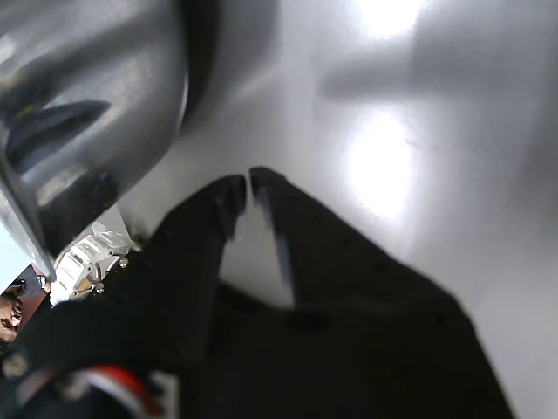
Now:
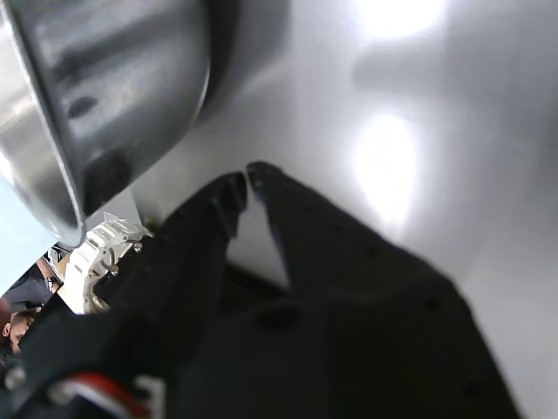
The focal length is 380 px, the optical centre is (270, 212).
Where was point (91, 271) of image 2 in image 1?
[77, 288]
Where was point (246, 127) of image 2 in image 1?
[233, 139]
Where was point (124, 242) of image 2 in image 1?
[110, 256]
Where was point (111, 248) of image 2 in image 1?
[96, 263]
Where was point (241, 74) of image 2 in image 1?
[226, 81]
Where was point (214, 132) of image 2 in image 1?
[200, 143]
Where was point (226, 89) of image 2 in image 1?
[210, 97]
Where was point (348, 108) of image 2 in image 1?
[347, 119]
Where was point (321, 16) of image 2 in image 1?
[316, 14]
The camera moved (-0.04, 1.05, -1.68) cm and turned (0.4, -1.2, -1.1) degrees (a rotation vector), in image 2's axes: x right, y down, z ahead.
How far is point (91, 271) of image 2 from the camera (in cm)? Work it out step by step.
Match in image 1: (77, 288)
Lens distortion: too large to triangulate
Depth ≈ 29.4 cm
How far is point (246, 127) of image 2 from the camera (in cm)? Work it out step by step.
Match in image 1: (233, 139)
Lens distortion: small
Without the rotation = (233, 139) rotated by (-0.4, 1.2, 1.1) degrees = (242, 141)
Disparity in y = 141 - 127 = 14 px
Pixels from centre = 141 - 212 = -71 px
Depth = (focal length * move down - pixels from centre * move ahead) / disparity = (380 * 1.05 - (-71) * (-1.68)) / 14 = (399 - 119.28) / 14 = 279.72 / 14 = 20.0 cm
